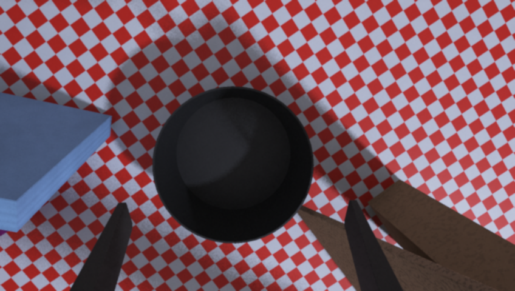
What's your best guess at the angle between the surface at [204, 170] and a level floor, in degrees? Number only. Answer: 0
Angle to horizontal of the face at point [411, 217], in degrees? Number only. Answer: 90
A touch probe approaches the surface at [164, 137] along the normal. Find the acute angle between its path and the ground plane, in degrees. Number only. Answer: 10
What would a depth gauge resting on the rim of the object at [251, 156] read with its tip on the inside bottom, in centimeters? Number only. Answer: 4.3
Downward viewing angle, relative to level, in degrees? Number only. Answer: 80
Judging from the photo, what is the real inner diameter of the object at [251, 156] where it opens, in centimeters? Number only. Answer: 9.9
